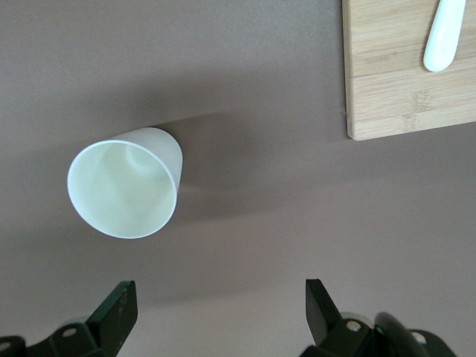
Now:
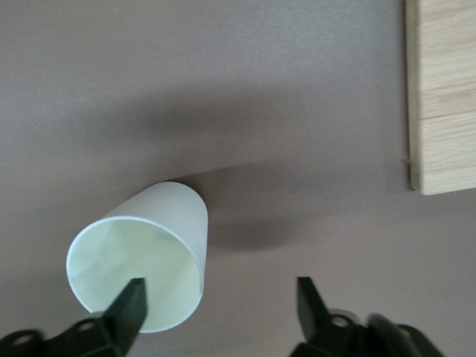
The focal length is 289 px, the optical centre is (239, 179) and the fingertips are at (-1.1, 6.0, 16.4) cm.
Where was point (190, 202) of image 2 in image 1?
[168, 142]
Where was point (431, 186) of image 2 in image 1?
[361, 133]
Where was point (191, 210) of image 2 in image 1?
[169, 146]
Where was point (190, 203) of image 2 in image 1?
[169, 142]
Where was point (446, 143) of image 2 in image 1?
[371, 98]
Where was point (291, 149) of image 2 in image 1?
[252, 103]
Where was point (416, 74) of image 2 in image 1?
[348, 40]
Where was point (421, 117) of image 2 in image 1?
[352, 76]
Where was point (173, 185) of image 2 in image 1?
[155, 130]
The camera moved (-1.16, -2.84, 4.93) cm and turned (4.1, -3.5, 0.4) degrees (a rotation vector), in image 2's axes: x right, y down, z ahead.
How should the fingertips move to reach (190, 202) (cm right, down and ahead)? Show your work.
Match in image 1: (168, 142)
Lens distortion: small
Without the rotation = (168, 142) rotated by (-4.1, 3.5, -0.4) degrees = (187, 164)
Parallax in y = 164 - 202 = -38 px
Pixels from centre = 164 - 179 = -15 px
Depth = (focal length * move down - pixels from centre * move ahead) / parallax = (289 * (-2.84) - (-15) * 4.93) / (-38) = (-820.76 - (-73.95)) / (-38) = -746.81 / (-38) = 19.7 cm
Right of the camera = (x - centre x) * depth / focal length = (190 - 239) * 19.7 / 289 = -3.3 cm
Down from the camera = (y - centre y) * depth / focal length = (202 - 179) * 19.7 / 289 = 1.6 cm
Offset = (right, down, depth) - fingertips = (-3.3, 1.6, 19.7) - (-1.1, 6.0, 16.4) = (-2.2, -4.4, 3.3) cm
If I closed now, would that point be between the fingertips? no
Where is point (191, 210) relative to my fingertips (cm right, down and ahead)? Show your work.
Match in image 1: (169, 146)
Lens distortion: small
Without the rotation = (169, 146) rotated by (-4.1, 3.5, -0.4) degrees = (188, 168)
Parallax in y = 168 - 210 = -42 px
Pixels from centre = 168 - 179 = -11 px
Depth = (focal length * move down - pixels from centre * move ahead) / parallax = (289 * (-2.84) - (-11) * 4.93) / (-42) = (-820.76 - (-54.23)) / (-42) = -766.53 / (-42) = 18.3 cm
Right of the camera = (x - centre x) * depth / focal length = (191 - 239) * 18.3 / 289 = -3.0 cm
Down from the camera = (y - centre y) * depth / focal length = (210 - 179) * 18.3 / 289 = 2.0 cm
Offset = (right, down, depth) - fingertips = (-3.0, 2.0, 18.3) - (-1.1, 6.0, 16.4) = (-1.9, -4.0, 1.9) cm
If I closed now, would that point be between the fingertips? no
